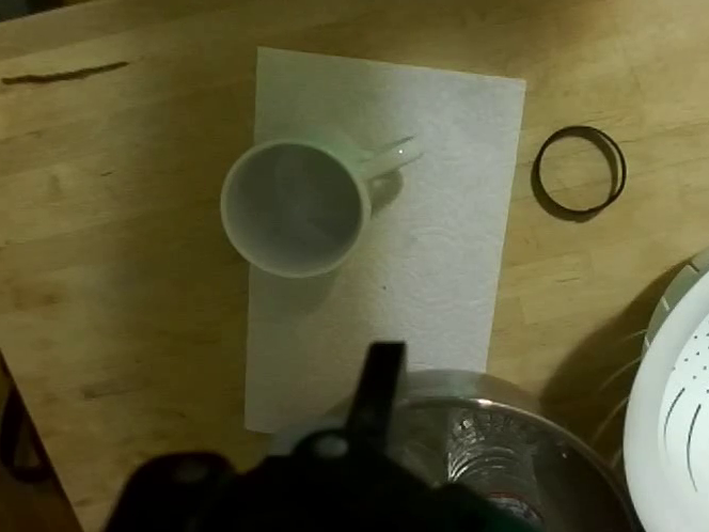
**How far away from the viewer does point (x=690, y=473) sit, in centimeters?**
~49.9 centimeters.

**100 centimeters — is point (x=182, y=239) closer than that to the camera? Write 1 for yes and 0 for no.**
1

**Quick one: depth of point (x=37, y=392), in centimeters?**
~61.0 centimeters.

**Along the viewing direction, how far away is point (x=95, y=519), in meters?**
~0.636 meters.

